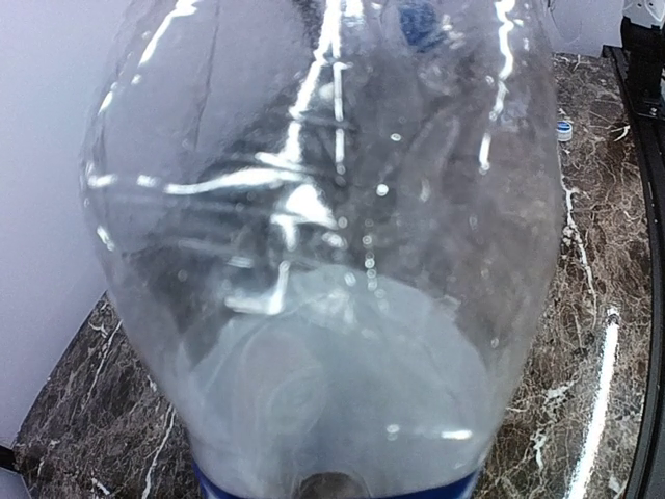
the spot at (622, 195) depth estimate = 30 centimeters.
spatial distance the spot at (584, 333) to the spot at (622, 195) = 19 centimeters.
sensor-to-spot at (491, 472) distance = 6 centimeters.
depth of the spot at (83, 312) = 51 centimeters.
